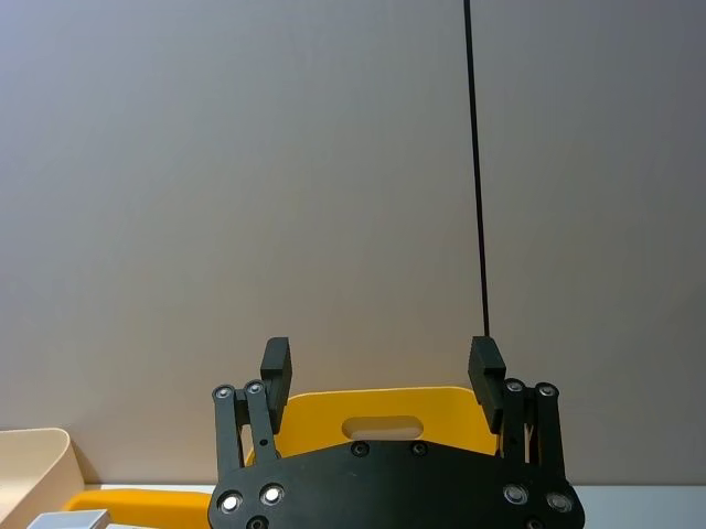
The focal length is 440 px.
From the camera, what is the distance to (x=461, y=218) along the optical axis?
341mm

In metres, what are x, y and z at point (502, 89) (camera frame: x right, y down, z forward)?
(0.104, -0.123, 0.304)

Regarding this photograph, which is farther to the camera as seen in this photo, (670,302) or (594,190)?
(670,302)

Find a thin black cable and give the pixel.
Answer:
[475,165]

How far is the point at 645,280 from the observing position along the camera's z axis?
0.34 metres

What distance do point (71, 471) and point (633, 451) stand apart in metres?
0.57

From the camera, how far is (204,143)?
1.147 feet

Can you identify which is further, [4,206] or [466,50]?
[4,206]

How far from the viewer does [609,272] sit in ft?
1.11

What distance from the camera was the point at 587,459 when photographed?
1.334ft

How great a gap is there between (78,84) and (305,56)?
0.623 feet

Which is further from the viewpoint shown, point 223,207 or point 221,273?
point 221,273

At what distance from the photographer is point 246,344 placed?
416 millimetres

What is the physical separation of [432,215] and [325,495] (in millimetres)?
263

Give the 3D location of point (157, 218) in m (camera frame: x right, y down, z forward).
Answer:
(-0.175, -0.040, 0.381)

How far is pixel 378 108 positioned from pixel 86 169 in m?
0.26

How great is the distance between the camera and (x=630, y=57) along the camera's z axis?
28.5cm

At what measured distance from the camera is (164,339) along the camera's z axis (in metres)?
0.43
